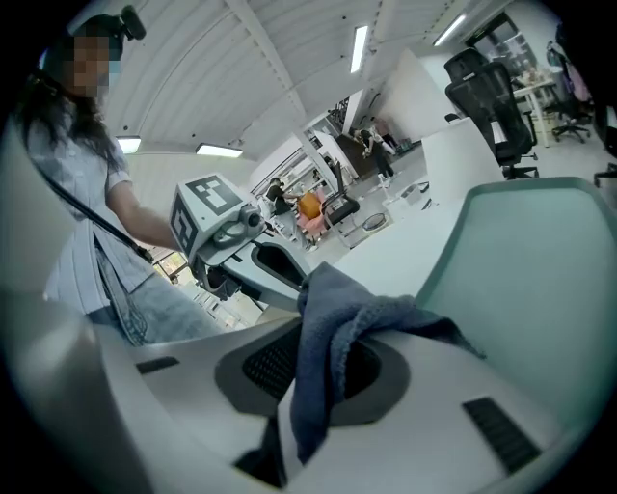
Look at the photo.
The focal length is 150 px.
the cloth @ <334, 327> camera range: 7.3 centimetres
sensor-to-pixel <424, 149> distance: 28.8 centimetres
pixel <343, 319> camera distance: 7.4 centimetres
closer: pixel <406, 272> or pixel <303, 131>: pixel <406, 272>
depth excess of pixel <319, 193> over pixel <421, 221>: 237.3 centimetres
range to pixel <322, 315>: 7.9 centimetres
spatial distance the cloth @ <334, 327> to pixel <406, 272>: 17.2 centimetres
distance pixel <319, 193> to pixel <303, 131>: 217.6 centimetres
